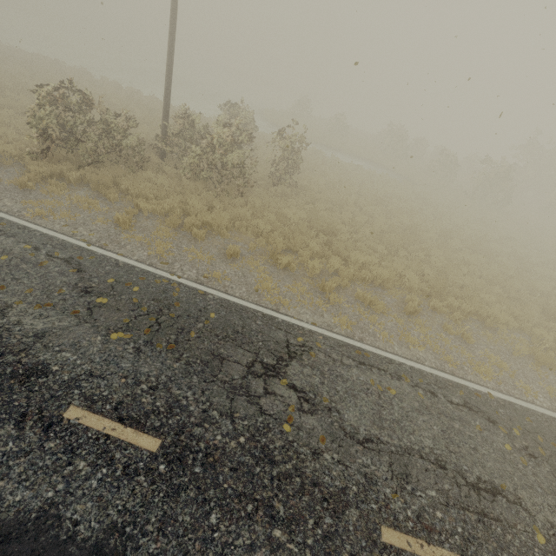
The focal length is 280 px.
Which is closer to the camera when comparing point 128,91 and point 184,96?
point 128,91

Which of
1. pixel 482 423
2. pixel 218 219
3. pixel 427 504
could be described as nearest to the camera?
pixel 427 504

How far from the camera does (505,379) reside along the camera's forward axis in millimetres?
7602

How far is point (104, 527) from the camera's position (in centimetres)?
338

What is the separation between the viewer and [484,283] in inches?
457

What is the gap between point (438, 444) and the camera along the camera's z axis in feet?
17.5

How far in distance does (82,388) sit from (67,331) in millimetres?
1316

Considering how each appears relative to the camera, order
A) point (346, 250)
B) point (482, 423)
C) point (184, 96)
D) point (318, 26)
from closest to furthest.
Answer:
point (482, 423), point (346, 250), point (184, 96), point (318, 26)

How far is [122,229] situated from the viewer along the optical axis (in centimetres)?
850

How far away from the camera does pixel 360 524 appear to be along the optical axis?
4.03 m

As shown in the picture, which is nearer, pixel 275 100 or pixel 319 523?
pixel 319 523

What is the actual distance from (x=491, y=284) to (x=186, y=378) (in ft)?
42.4

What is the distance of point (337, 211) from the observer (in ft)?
46.3

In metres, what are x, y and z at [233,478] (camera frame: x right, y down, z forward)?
(-0.66, 2.94, 4.08)

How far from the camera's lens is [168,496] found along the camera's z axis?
3.75m

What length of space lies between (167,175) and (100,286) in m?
7.20

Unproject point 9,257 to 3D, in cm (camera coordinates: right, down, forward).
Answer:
(-607, -46, 628)

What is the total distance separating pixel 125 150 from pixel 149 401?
10.5 metres

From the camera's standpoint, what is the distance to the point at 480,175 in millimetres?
22125

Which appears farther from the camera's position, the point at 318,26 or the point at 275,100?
the point at 318,26
